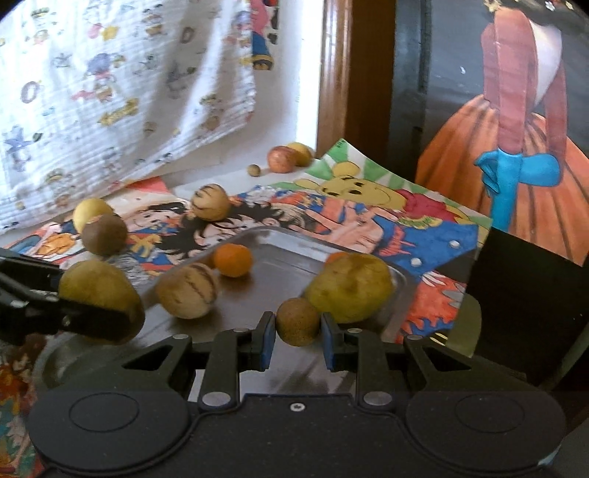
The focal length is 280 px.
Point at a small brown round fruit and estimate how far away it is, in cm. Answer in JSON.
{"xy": [297, 317], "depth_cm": 13.6}
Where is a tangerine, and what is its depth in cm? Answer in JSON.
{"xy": [232, 259], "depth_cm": 25.1}
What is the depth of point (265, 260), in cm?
28.9
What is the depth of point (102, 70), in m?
0.269
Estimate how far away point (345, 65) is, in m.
0.493
